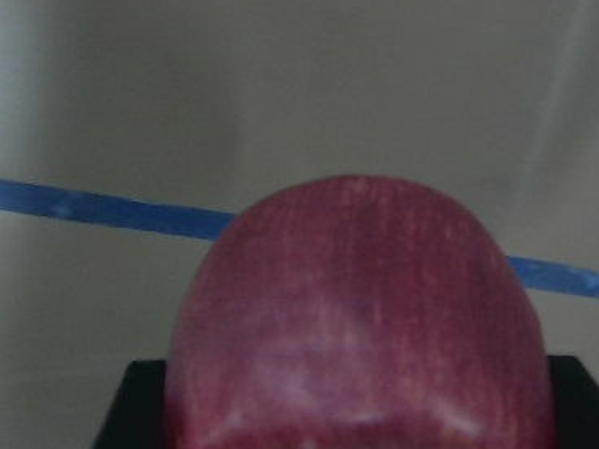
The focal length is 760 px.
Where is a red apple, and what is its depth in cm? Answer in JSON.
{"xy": [357, 361], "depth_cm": 13.4}
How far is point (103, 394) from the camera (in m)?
0.249
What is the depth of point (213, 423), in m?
0.132
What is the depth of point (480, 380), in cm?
13.4
